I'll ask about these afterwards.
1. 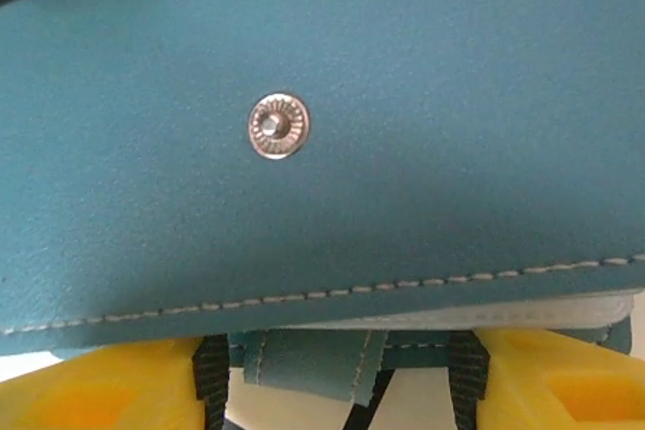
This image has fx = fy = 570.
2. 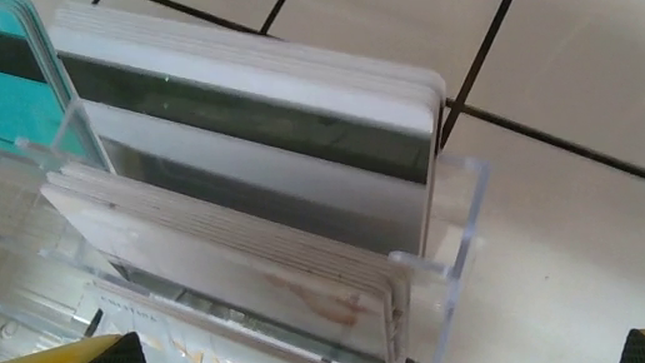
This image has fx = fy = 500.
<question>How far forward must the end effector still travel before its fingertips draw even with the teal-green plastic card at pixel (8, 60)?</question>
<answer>0.053 m.</answer>
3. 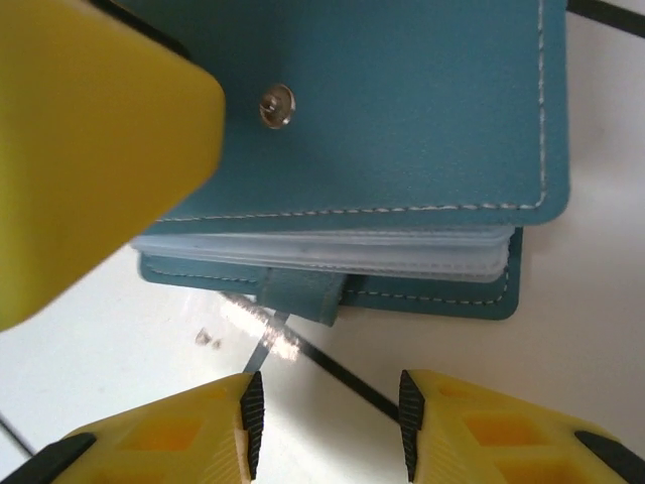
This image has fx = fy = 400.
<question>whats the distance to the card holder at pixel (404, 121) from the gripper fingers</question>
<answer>0.062 m.</answer>
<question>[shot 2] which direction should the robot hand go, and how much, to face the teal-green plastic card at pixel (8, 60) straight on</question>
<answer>Left: 0.092 m and up: 0.044 m.</answer>
